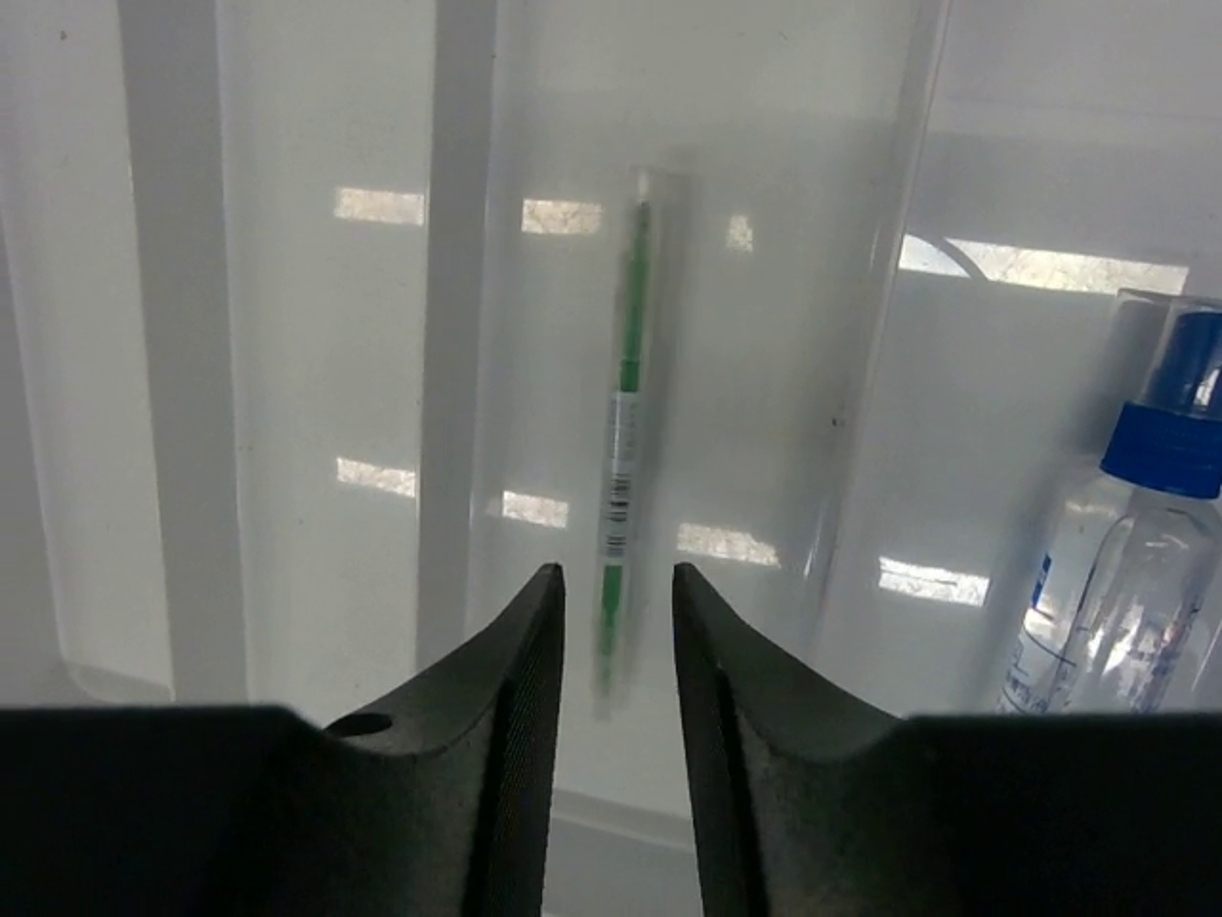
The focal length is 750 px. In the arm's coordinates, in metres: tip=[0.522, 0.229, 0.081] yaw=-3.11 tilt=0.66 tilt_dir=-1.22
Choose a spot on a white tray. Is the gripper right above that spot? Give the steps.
White tray: pixel (457, 287)
Going straight down, the gripper lands at: (670, 485)
Error right in the picture: about -0.058 m
Error up in the picture: about 0.052 m
Picture right, in the arm's axes = (cos(yaw), sin(yaw)) = (cos(-3.11), sin(-3.11)) = (-1.000, -0.032)
Picture up, in the arm's axes = (-sin(yaw), cos(yaw)) = (0.032, -1.000)
Move = error right * picture right + error up * picture up = -0.058 * (-1.000, -0.032) + 0.052 * (0.032, -1.000) = (0.060, -0.050) m
Goal = tip + move = (0.522, 0.229) + (0.060, -0.050) = (0.582, 0.179) m
Distance to move = sqrt(0.060^2 + (-0.050)^2) = 0.078 m
Lined up (within 0.02 m)? 0.078 >= 0.02, so no
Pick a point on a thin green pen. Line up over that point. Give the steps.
Thin green pen: pixel (619, 423)
Going straight down, the gripper lands at: (670, 485)
Error right in the picture: about -0.014 m
Error up in the picture: about 0.017 m
Picture right, in the arm's axes = (cos(yaw), sin(yaw)) = (cos(-3.11), sin(-3.11)) = (-1.000, -0.032)
Picture up, in the arm's axes = (-sin(yaw), cos(yaw)) = (0.032, -1.000)
Move = error right * picture right + error up * picture up = -0.014 * (-1.000, -0.032) + 0.017 * (0.032, -1.000) = (0.015, -0.017) m
Goal = tip + move = (0.522, 0.229) + (0.015, -0.017) = (0.537, 0.212) m
Distance to move = sqrt(0.015^2 + (-0.017)^2) = 0.023 m
Lined up to begin with (within 0.02 m)? 0.023 >= 0.02, so no
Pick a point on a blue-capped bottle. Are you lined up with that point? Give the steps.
Blue-capped bottle: pixel (1125, 554)
Going straight down, the gripper lands at: (670, 485)
Error right in the picture: about 0.106 m
Error up in the picture: about -0.004 m
Picture right, in the arm's axes = (cos(yaw), sin(yaw)) = (cos(-3.11), sin(-3.11)) = (-1.000, -0.032)
Picture up, in the arm's axes = (-sin(yaw), cos(yaw)) = (0.032, -1.000)
Move = error right * picture right + error up * picture up = 0.106 * (-1.000, -0.032) + (-0.004) * (0.032, -1.000) = (-0.106, 0.001) m
Goal = tip + move = (0.522, 0.229) + (-0.106, 0.001) = (0.416, 0.230) m
Distance to move = sqrt((-0.106)^2 + 0.001^2) = 0.106 m
Lined up (within 0.02 m)? 0.106 >= 0.02, so no
